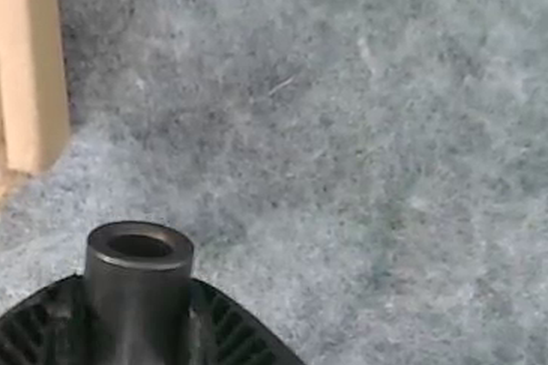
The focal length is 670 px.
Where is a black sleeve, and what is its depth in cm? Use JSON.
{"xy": [134, 317], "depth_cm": 11.6}
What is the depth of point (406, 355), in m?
0.153
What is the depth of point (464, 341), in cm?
15.1
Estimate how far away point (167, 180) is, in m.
0.149
